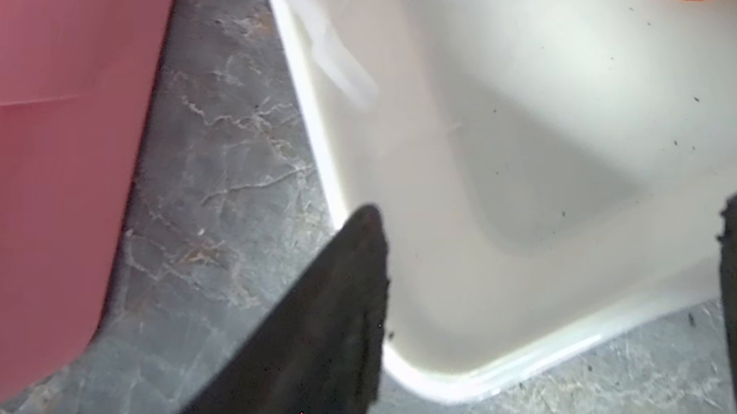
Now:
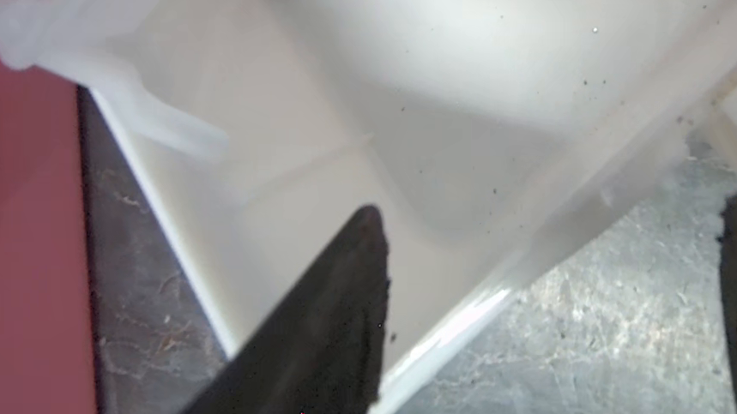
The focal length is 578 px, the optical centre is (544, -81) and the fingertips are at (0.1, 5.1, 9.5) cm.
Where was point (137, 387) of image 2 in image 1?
[151, 287]
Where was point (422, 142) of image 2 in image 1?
[505, 147]
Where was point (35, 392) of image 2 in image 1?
[67, 261]
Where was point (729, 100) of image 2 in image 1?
out of view
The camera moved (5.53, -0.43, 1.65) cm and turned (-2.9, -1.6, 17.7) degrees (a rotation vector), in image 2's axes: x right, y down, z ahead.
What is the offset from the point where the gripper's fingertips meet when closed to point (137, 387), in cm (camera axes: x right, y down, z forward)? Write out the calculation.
Same point in image 1: (151, 287)
Lens distortion: small
Without the rotation = (151, 287) rotated by (2.9, 1.6, -17.7) degrees = (305, 336)
Disparity in x = 305 - 137 = 168 px
Pixels from centre = 305 - 544 = -239 px
Depth = (focal length · move right - pixels from centre · move ahead) / disparity = (578 · 5.53 - (-239) · 1.65) / 168 = (3196.34 - (-394.35)) / 168 = 3590.69 / 168 = 21.4 cm
Right of the camera ≈ -15.1 cm
Down from the camera ≈ 16.2 cm
Offset = (right, down, depth) - fingertips = (-15.1, 16.2, 21.4) - (0.1, 5.1, 9.5) = (-15.2, 11.1, 11.9) cm
Between the fingers? no
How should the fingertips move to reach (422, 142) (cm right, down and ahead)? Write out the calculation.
Same point in image 1: (505, 147)
Lens distortion: small
Without the rotation = (505, 147) rotated by (2.9, 1.6, -17.7) degrees = (587, 113)
Disparity in x = 587 - 422 = 165 px
Pixels from centre = 587 - 544 = 43 px
Depth = (focal length · move right - pixels from centre · move ahead) / disparity = (578 · 5.53 - 43 · 1.65) / 165 = (3196.34 - 70.95) / 165 = 3125.39 / 165 = 18.9 cm
Right of the camera ≈ -4.0 cm
Down from the camera ≈ 6.9 cm
Offset = (right, down, depth) - fingertips = (-4.0, 6.9, 18.9) - (0.1, 5.1, 9.5) = (-4.1, 1.8, 9.4) cm
Between the fingers? no
